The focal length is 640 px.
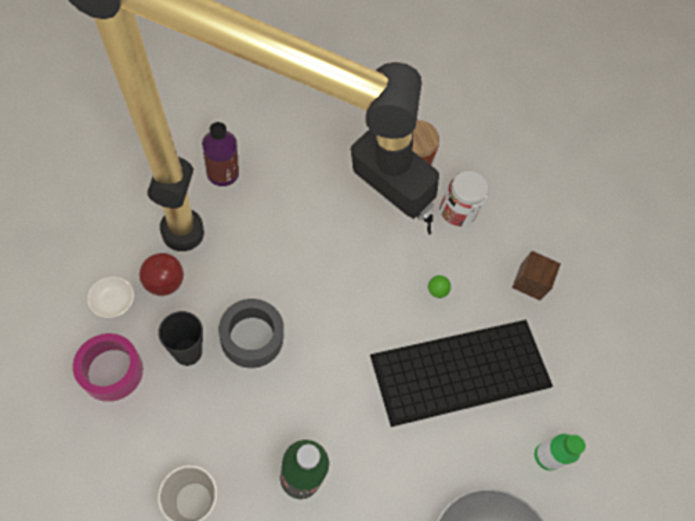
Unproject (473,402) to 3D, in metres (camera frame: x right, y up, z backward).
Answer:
(0.216, -0.245, -1.097)

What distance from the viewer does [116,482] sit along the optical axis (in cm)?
98.5

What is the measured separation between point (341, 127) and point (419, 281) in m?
0.38

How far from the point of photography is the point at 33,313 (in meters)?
1.09

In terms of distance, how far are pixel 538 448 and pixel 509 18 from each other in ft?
3.30

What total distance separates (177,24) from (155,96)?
16.9 cm

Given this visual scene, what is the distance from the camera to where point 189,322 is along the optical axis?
1.04 m

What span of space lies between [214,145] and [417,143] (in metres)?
0.37

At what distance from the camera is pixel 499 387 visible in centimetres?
111.2

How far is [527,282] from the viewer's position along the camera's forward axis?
1.18 metres

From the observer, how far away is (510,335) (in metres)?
1.16

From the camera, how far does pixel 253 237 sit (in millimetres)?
1207

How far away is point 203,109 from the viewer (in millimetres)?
1325

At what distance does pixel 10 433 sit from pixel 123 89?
583mm

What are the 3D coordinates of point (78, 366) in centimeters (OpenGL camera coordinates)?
(-43.2, -17.1, -101.2)

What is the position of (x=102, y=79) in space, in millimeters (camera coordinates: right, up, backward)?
(-508, 376, -1330)

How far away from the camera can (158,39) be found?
139.5cm
